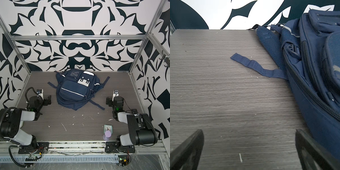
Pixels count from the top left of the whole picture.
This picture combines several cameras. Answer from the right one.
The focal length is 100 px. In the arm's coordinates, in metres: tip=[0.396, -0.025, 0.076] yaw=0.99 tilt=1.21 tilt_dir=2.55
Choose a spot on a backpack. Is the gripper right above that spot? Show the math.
Backpack: pixel (336, 76)
Spot straight below the gripper: (246, 148)
Error right in the picture ≈ 0.131 m
Error up in the picture ≈ 0.072 m
Picture right, in the arm's axes = (cos(yaw), sin(yaw)) = (cos(0.99), sin(0.99)) = (0.549, 0.836)
Picture up, in the arm's axes = (-sin(yaw), cos(yaw)) = (-0.836, 0.549)
Move = error right × picture right + error up × picture up = 0.131 × (0.549, 0.836) + 0.072 × (-0.836, 0.549) = (0.012, 0.149) m
Goal = tip + move = (0.396, -0.025) + (0.012, 0.149) = (0.408, 0.124) m
Distance to move = √(0.012² + 0.149²) = 0.149 m
Lined up (within 0.02 m)? 0.149 ≥ 0.02, so no
